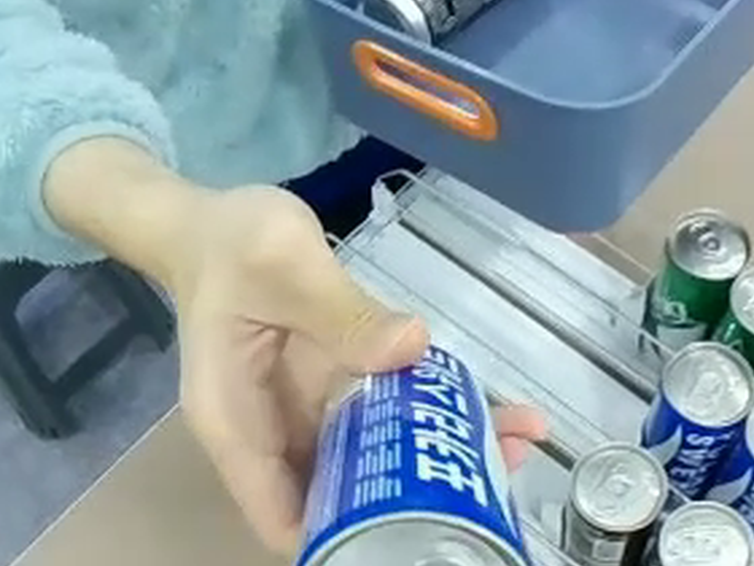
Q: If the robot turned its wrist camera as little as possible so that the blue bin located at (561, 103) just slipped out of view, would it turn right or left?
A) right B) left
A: B
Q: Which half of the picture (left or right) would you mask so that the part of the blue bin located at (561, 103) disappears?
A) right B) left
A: A
